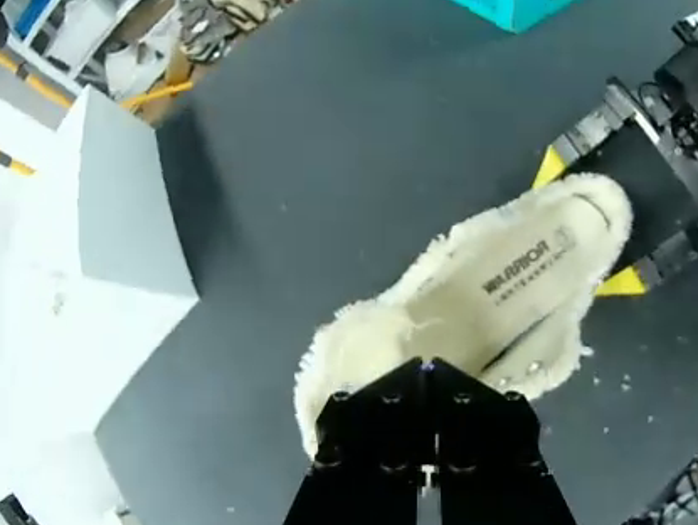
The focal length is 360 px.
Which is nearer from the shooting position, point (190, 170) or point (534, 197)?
point (534, 197)

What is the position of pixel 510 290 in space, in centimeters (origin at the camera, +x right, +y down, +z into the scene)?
(10.0, 1.9, 20.7)

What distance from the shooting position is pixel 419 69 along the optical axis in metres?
0.296

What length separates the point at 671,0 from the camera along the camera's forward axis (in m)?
0.193

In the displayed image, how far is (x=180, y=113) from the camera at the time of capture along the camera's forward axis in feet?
1.406

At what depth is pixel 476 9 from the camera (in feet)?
0.905

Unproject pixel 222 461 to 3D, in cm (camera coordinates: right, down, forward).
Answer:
(-13.7, 19.9, 30.4)

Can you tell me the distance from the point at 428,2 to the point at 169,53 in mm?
2023

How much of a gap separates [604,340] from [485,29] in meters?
0.306

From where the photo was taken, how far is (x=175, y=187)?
1.296ft

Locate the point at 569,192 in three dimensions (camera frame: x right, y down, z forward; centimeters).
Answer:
(13.6, -4.3, 18.8)

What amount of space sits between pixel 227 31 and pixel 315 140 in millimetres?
1467

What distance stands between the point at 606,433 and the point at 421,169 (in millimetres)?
254

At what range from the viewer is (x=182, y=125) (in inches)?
16.52

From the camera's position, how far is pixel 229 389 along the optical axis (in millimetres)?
311

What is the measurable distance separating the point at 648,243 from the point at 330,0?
0.448 m

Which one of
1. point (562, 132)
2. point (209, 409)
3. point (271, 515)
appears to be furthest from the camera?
point (209, 409)

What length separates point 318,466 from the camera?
7.2cm

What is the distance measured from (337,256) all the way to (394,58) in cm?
20.3

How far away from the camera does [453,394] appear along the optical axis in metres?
0.090

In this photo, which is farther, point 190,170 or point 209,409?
point 190,170

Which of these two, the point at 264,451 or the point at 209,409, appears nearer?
the point at 264,451

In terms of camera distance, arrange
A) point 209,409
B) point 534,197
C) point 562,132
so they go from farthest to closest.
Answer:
point 209,409
point 562,132
point 534,197
